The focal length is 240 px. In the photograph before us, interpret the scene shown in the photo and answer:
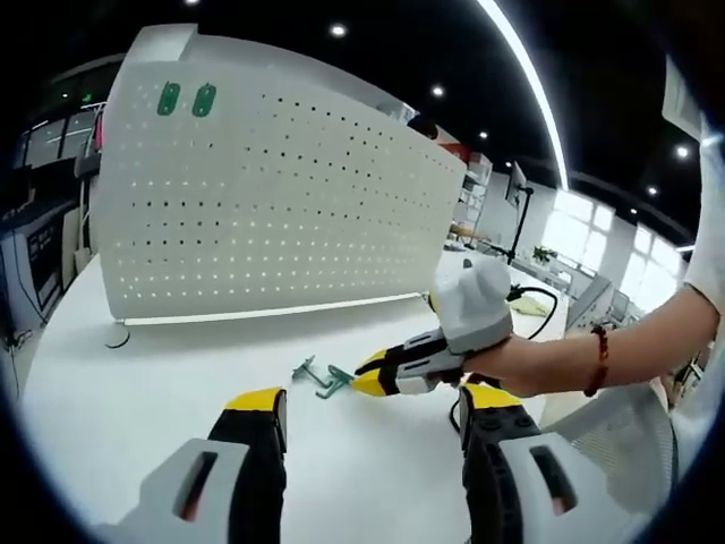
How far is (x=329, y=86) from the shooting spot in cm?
224.8

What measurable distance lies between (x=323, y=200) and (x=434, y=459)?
38.0 centimetres

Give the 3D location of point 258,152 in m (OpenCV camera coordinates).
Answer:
(-0.144, -0.165, 0.261)

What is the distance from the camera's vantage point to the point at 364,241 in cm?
44.0

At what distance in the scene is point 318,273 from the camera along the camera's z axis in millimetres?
409

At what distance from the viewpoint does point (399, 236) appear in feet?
1.604

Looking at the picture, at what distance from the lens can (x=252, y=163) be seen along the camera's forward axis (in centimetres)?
26.3

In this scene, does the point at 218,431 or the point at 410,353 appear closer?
the point at 218,431

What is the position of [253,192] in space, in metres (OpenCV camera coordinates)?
(-0.155, -0.115, 0.282)

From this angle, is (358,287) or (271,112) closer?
(271,112)

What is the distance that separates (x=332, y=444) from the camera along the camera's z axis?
0.643 feet

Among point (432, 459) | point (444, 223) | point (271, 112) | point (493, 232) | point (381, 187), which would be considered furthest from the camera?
point (493, 232)

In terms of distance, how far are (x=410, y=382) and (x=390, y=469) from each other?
0.316 feet

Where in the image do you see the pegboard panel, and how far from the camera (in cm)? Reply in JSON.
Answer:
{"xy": [261, 193], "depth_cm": 29.0}

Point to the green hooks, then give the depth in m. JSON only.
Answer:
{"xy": [338, 384], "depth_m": 0.277}

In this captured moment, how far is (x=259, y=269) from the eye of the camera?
1.106 feet

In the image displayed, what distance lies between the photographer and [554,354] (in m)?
0.172

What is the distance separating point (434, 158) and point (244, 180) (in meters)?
0.380

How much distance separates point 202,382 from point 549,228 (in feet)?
19.752
